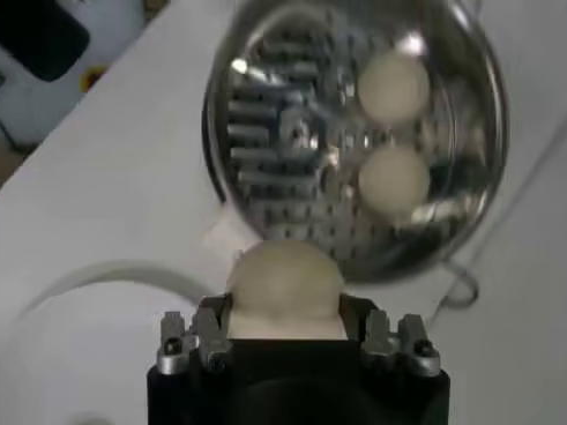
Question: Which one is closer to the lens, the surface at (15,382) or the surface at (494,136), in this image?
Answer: the surface at (494,136)

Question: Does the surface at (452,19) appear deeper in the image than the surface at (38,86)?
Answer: no

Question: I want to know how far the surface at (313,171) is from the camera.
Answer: roughly 39.7 centimetres

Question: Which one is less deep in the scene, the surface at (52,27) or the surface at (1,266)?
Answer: the surface at (1,266)

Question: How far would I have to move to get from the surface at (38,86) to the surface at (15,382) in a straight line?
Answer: roughly 73.9 centimetres

